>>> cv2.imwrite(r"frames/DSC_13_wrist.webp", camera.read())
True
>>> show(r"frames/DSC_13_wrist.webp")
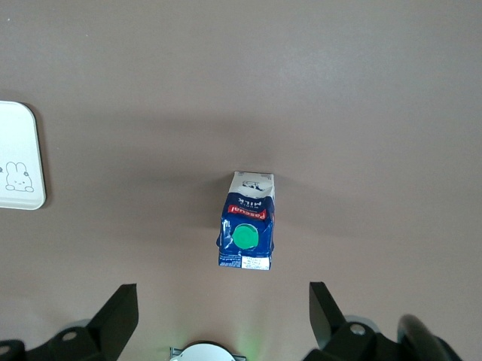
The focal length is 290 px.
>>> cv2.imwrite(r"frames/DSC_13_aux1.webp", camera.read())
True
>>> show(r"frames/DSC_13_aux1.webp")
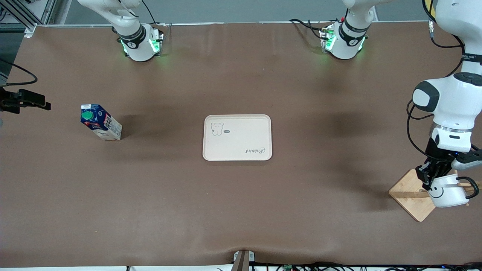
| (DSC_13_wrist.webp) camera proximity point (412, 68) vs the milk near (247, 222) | the milk near (247, 222) |
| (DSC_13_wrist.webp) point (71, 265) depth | 66 cm |
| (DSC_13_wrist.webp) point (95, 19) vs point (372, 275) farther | point (372, 275) |
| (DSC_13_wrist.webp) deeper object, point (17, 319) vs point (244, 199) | point (17, 319) |
